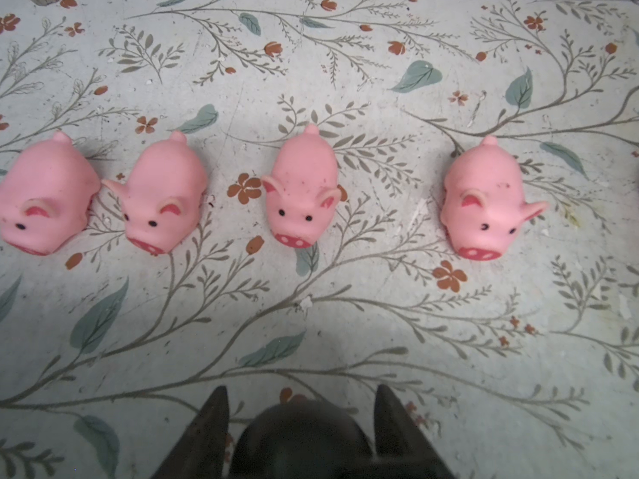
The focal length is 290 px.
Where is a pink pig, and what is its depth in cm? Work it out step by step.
Location: (484, 212)
Edge pixels: (454, 162), (512, 241)
Span in the image = √((512 - 454)² + (241 - 162)²) = 98 px
Actual span ≈ 4.0 cm
Distance from the camera = focal length · actual span / span in the image = 290 · 4.0 / 98 = 11.8 cm
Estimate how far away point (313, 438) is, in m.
0.068
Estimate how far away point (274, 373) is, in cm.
11.8
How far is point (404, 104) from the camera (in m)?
0.166
